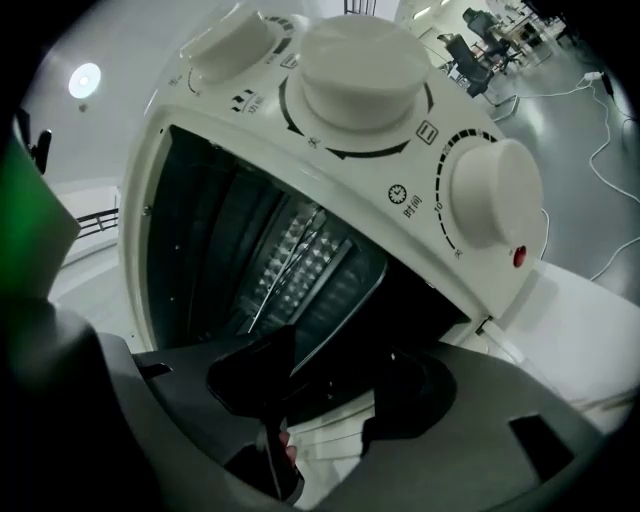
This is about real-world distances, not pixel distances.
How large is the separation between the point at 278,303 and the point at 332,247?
18.8cm

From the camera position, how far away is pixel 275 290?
33.4 centimetres

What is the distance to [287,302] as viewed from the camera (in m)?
0.341

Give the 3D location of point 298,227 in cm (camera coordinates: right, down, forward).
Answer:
(-5.8, -5.5, 29.2)

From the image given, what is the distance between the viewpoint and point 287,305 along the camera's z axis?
34.3 cm

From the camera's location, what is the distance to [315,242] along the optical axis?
301 mm

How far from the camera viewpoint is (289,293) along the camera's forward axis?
33.5 cm

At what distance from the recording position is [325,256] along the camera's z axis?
305 mm

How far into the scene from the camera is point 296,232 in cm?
29.5

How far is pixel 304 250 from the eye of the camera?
0.306 meters

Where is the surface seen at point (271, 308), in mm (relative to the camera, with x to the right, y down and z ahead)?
(-138, 130, 347)

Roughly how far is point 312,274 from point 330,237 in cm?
8.8

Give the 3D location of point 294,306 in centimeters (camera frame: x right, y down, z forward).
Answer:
(-7.9, 12.0, 34.1)

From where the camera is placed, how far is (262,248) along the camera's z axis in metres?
0.304
